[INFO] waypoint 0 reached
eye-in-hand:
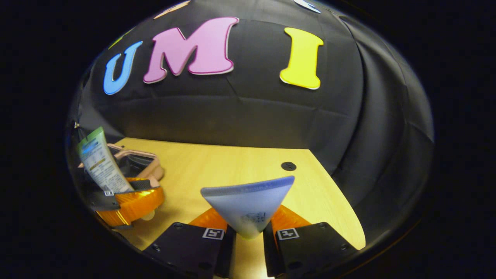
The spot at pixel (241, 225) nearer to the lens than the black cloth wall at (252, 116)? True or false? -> True
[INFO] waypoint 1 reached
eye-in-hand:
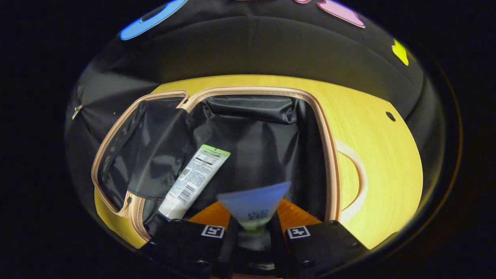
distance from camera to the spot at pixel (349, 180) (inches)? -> ~6.2 inches
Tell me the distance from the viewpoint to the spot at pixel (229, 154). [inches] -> ~8.0 inches
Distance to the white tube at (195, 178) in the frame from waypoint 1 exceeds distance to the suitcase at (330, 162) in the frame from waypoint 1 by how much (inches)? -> ~1.6 inches
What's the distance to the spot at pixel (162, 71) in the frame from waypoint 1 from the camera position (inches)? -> ~12.7 inches
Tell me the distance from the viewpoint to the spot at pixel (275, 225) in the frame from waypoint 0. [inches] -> ~3.1 inches
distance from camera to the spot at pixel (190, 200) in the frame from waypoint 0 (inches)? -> ~9.6 inches
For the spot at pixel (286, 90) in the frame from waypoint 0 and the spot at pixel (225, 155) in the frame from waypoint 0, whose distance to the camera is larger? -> The spot at pixel (225, 155) in the frame from waypoint 0
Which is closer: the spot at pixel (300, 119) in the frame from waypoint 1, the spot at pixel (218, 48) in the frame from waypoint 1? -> The spot at pixel (300, 119) in the frame from waypoint 1
